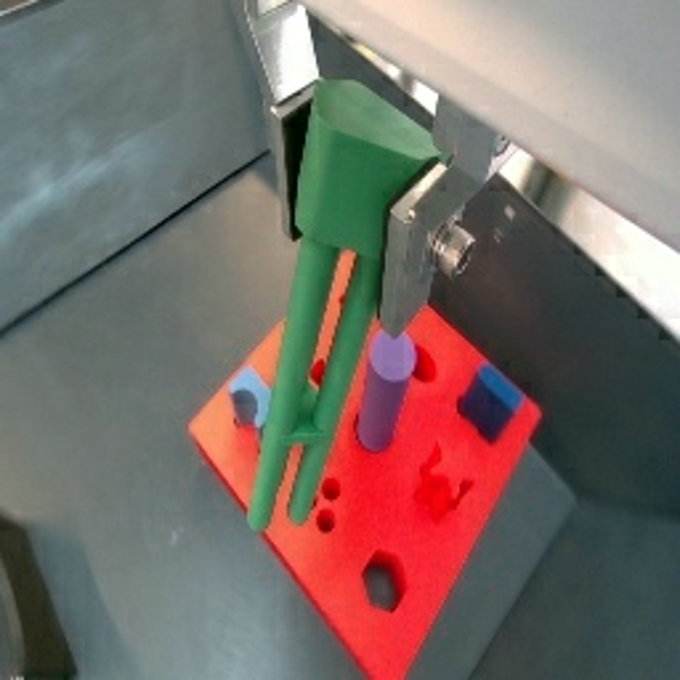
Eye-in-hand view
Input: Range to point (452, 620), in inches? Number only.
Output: 14.0
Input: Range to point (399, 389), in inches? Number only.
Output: 11.3
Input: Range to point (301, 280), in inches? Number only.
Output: 5.6
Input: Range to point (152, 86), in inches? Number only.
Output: 19.8
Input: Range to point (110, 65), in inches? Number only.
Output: 19.0
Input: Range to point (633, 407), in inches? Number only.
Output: 13.4
